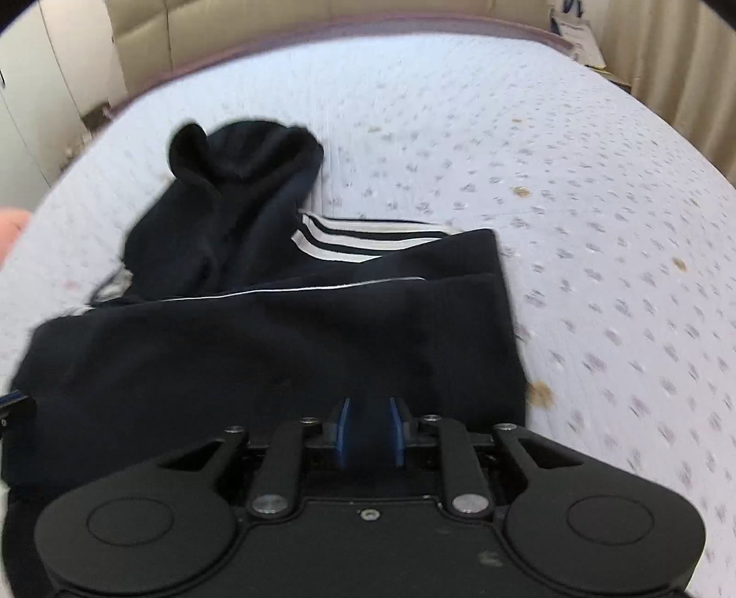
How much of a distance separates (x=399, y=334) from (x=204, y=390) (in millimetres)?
132

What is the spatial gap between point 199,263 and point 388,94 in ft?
1.601

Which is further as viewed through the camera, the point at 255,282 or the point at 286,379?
the point at 255,282

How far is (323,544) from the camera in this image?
4.8 cm

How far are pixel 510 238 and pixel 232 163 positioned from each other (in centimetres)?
33.9

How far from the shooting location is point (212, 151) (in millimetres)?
348

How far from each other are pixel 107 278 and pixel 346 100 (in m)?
0.500

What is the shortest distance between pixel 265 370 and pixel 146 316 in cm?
9.6

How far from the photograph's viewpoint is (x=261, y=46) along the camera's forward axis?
951 millimetres

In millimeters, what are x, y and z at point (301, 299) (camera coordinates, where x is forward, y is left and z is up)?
(211, 44, 14)

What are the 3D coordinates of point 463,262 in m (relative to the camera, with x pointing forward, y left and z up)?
(0.264, -0.073, 0.048)

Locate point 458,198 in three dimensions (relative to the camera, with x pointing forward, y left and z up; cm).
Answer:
(34.8, -9.4, 13.5)

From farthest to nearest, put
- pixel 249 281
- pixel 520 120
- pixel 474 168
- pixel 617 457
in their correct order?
pixel 520 120 → pixel 474 168 → pixel 249 281 → pixel 617 457

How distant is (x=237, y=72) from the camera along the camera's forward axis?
838 mm

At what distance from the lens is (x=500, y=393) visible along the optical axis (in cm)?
20.4

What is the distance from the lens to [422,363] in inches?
8.67

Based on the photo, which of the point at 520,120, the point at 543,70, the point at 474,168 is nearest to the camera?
the point at 474,168

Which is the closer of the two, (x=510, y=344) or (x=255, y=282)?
(x=510, y=344)

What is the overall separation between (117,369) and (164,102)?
1091 mm

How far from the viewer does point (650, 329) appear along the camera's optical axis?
0.240 m

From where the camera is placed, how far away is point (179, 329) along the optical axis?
0.200 m

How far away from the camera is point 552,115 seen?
487 mm

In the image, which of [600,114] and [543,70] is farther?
[543,70]
